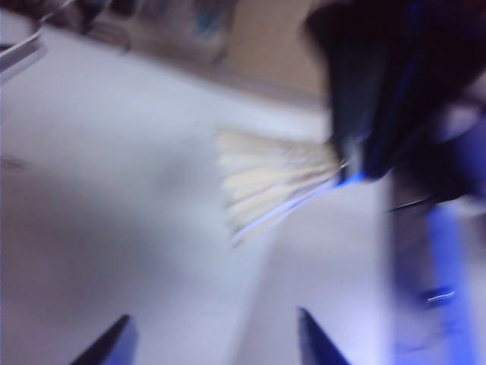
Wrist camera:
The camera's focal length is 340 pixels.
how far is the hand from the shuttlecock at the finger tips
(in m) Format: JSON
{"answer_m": 0.095}

